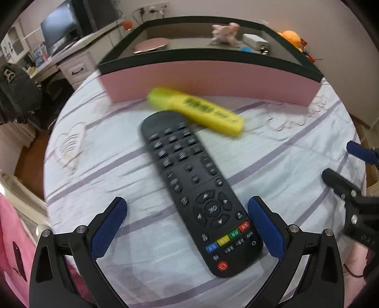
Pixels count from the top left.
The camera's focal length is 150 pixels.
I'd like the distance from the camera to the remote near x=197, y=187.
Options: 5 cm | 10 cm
10 cm
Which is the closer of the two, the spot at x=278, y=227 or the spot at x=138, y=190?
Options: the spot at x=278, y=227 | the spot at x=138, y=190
the spot at x=278, y=227
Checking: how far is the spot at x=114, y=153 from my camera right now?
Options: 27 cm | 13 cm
13 cm
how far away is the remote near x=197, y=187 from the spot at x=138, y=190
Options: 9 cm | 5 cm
5 cm
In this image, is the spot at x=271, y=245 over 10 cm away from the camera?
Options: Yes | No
No
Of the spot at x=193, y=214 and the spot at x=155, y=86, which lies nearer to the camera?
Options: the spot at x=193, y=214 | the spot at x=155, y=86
the spot at x=193, y=214
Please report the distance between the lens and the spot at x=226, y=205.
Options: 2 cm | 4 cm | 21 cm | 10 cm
10 cm
